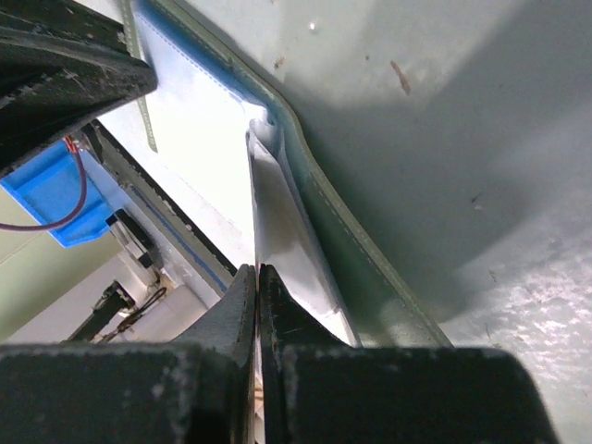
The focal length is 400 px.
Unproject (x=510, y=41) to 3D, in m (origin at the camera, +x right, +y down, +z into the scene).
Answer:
(0.033, -0.028, 0.064)

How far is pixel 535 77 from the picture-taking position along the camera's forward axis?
0.211 feet

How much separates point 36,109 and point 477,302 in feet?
0.509

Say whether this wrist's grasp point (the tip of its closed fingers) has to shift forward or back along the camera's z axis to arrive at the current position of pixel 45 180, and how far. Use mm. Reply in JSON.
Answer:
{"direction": "forward", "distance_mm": 461}

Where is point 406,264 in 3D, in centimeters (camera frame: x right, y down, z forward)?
(3.4, 1.3, 12.7)

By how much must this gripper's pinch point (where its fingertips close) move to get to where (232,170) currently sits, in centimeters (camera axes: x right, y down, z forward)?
(-1.3, -3.9, 1.6)

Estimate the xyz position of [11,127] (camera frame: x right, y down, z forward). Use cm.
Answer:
(-10.1, -3.4, 13.2)

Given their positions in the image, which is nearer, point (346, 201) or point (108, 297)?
point (346, 201)

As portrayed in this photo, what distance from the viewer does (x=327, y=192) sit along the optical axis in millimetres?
122

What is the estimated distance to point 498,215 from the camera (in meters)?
0.088

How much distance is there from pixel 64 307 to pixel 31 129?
2102mm

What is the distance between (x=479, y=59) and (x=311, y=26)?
38 millimetres

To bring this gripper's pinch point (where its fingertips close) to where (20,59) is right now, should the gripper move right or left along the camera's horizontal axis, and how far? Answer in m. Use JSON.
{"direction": "left", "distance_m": 0.070}

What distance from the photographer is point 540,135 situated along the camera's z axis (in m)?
0.070

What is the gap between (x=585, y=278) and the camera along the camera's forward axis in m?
0.083

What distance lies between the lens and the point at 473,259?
10.3 cm

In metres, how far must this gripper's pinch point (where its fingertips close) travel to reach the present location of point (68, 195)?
0.639

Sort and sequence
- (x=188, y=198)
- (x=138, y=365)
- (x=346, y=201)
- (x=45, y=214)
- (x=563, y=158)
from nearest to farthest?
1. (x=138, y=365)
2. (x=563, y=158)
3. (x=346, y=201)
4. (x=188, y=198)
5. (x=45, y=214)

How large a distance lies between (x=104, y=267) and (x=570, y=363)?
2.153 m

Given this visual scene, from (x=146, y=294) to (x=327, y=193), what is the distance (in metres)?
1.031

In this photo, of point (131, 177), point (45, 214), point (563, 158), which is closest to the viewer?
point (563, 158)

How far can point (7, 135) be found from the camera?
0.134 meters

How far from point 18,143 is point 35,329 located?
2165 millimetres

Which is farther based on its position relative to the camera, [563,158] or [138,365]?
[563,158]

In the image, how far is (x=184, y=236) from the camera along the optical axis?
0.362 meters

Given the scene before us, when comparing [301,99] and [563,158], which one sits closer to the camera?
[563,158]

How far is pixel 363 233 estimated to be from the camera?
12.8cm
